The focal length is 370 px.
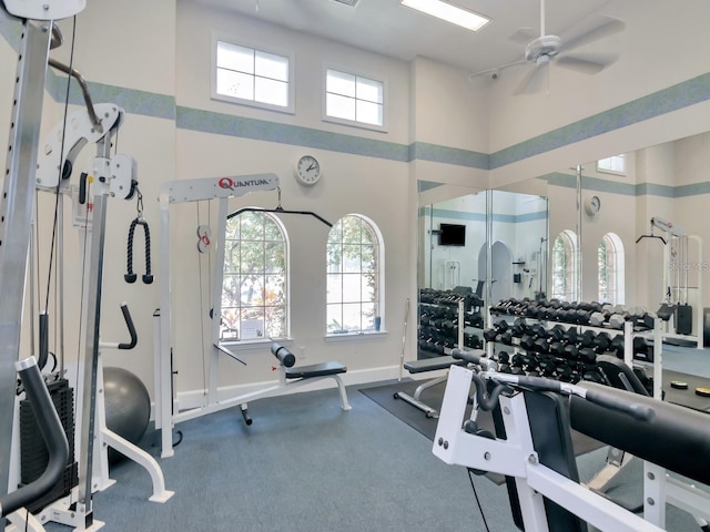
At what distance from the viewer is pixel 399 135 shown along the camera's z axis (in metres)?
4.50

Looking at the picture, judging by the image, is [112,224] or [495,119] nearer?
[112,224]

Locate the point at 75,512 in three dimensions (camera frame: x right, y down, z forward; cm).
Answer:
(-137, 121, 181)

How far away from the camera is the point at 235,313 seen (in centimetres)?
384

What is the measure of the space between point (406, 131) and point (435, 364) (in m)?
2.81

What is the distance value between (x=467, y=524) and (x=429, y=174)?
359 cm

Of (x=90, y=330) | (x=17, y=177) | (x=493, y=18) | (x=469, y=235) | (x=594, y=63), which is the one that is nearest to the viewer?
(x=17, y=177)

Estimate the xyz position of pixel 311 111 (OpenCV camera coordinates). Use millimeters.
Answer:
(-476, -1681, 4008)

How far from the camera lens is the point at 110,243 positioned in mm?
3066

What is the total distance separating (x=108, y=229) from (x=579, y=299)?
4545 millimetres

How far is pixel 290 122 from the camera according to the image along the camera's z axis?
3.90 meters

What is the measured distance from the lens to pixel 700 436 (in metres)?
1.11

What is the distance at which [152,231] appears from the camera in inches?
126

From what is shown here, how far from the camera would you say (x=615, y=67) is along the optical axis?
3500 mm

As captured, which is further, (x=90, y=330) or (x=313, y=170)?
(x=313, y=170)

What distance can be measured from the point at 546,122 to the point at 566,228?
125cm

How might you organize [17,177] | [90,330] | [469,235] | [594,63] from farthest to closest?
[469,235] > [594,63] > [90,330] > [17,177]

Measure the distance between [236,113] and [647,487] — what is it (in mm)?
3971

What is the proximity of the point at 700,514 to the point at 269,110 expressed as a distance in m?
4.12

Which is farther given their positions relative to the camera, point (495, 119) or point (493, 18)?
point (495, 119)

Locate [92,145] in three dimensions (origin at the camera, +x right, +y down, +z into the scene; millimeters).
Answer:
(-2190, -1005, 3080)

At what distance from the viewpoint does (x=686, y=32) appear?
9.89 feet

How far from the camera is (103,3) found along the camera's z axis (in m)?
3.07
